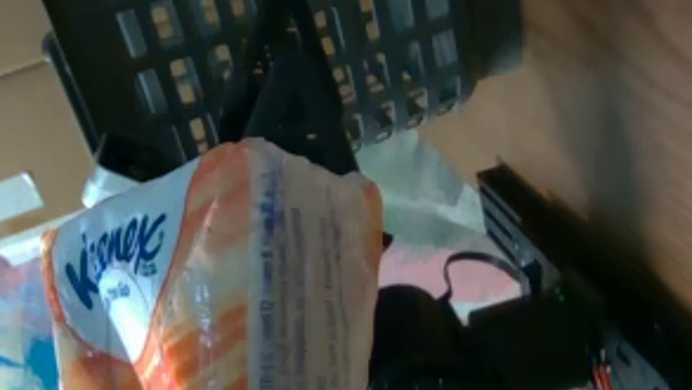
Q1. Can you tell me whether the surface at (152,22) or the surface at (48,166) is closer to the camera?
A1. The surface at (152,22)

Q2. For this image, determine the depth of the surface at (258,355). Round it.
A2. 8 centimetres

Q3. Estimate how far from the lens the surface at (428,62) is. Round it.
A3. 51 centimetres

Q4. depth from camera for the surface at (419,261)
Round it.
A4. 106 centimetres

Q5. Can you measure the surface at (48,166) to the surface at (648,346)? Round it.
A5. 77 centimetres

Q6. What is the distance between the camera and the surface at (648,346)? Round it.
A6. 41 centimetres

